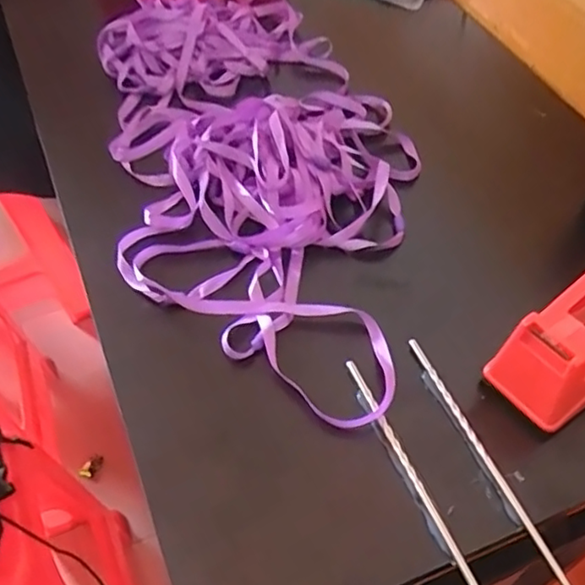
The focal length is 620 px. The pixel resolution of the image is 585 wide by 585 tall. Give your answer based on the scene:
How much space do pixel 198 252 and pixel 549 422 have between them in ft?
0.96

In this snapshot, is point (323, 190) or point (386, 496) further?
point (323, 190)

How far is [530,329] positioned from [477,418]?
0.07 metres

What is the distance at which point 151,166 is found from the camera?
570 mm

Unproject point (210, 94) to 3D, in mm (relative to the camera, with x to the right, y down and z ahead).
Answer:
(-82, -198, 663)

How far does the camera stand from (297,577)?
33.0 cm

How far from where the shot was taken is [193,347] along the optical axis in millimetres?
452

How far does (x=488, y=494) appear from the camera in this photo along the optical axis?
362mm

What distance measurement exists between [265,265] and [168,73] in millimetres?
290

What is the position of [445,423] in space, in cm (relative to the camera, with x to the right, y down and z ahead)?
(10.0, 8.6, 39.6)

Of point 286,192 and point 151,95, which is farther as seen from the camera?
point 151,95

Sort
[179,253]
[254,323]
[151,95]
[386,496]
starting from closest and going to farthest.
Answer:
[386,496], [254,323], [179,253], [151,95]

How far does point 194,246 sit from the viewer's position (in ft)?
1.66

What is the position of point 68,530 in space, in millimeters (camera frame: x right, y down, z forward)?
(-418, 445, 1136)

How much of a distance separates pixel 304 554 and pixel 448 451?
0.374 ft

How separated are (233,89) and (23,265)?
2.931 feet

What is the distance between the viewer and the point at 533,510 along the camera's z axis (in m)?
0.35

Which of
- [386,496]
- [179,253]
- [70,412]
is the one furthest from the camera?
[70,412]

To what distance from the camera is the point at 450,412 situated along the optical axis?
39.8cm

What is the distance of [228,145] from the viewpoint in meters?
0.56

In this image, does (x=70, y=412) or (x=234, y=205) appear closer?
(x=234, y=205)

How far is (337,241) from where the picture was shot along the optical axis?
503mm

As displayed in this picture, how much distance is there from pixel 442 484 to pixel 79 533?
0.98m
